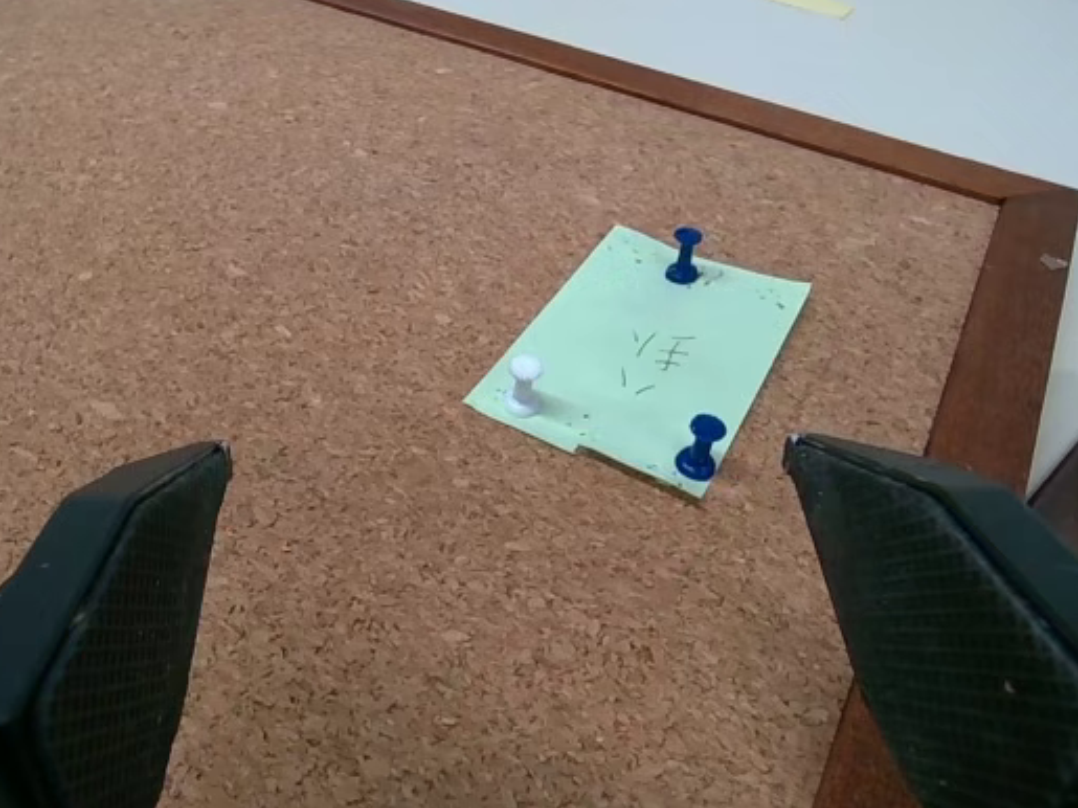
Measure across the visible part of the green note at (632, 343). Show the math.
True size ~ 5.1 cm
Endpoints: (546, 306), (757, 398)
Size in pixels = sqrt((757 - 546)**2 + (398 - 306)**2) = 230 px
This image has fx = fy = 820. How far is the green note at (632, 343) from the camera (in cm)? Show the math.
Distance from the camera = focal length * true size / size in pixels = 820 * 5.1 / 230 = 18.2 cm
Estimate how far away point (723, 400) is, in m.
0.17
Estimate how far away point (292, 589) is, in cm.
14.0
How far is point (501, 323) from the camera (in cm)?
18.8
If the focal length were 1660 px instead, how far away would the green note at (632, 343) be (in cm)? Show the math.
Distance from the camera = focal length * true size / size in pixels = 1660 * 5.1 / 230 = 36.8 cm
